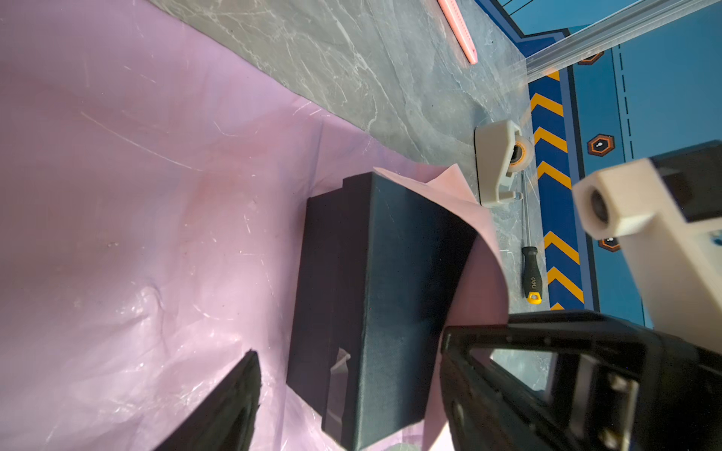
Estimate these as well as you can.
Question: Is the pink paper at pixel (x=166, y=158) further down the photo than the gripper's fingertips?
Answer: No.

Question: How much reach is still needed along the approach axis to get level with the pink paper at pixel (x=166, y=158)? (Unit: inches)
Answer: About 3.3 in.

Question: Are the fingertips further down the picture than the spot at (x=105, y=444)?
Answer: No.

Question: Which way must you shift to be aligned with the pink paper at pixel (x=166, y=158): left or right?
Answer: Left.

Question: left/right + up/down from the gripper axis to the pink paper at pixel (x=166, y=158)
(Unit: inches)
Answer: Left 4.1 in and up 2.1 in.

